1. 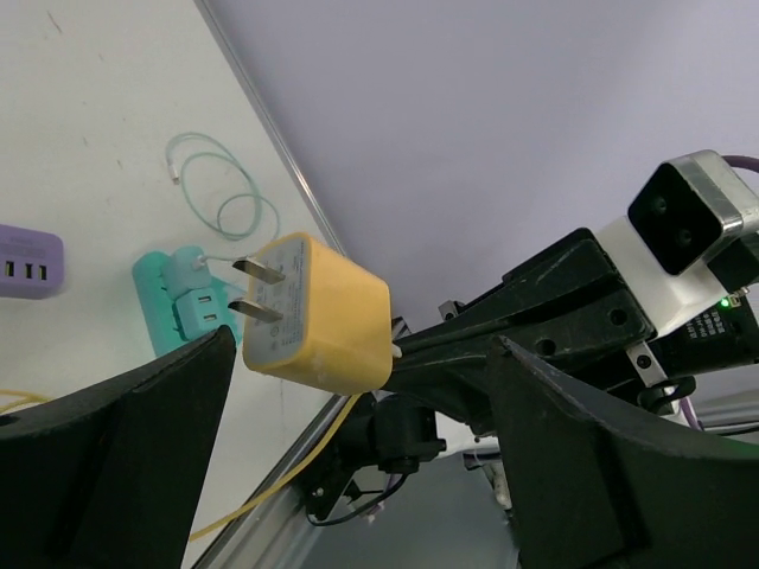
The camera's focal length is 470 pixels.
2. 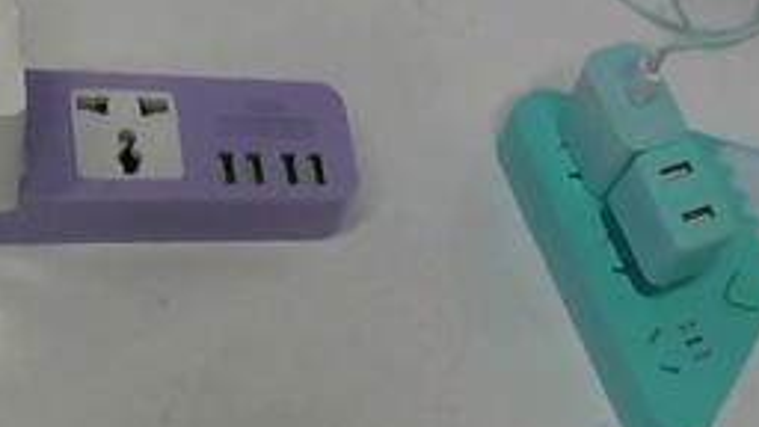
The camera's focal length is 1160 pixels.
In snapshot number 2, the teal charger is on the right.
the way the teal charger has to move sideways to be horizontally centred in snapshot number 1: right.
